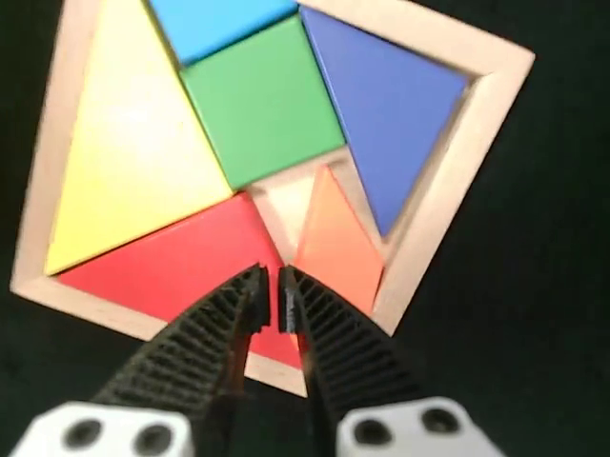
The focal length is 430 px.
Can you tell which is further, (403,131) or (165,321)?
(165,321)

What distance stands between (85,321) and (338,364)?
101 millimetres

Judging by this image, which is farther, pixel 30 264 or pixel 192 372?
pixel 30 264

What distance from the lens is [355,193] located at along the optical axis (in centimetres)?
13.0

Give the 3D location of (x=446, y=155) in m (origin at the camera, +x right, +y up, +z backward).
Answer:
(0.041, 0.019, -0.122)

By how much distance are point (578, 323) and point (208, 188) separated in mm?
124

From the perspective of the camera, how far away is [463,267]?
0.135 metres

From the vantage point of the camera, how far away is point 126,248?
0.449 feet

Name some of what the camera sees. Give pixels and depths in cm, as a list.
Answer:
- orange triangle (335,248): 13.4 cm
- dark blue triangle (391,105): 11.9 cm
- green square (261,101): 12.2 cm
- light blue triangle (224,20): 11.6 cm
- red triangle (181,271): 13.8 cm
- square wooden tray (496,71): 11.2 cm

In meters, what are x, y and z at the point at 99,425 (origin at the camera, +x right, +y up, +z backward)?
(-0.034, -0.035, -0.074)

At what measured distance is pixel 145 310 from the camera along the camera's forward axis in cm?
14.3

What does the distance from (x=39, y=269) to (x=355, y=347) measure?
108 millimetres

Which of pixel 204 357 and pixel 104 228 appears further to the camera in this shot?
pixel 104 228

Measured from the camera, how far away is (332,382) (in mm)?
88

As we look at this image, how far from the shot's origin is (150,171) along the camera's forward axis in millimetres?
128

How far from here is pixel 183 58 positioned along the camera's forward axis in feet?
0.391

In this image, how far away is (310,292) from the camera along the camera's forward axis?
0.115m

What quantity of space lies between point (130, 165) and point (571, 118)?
12.6cm
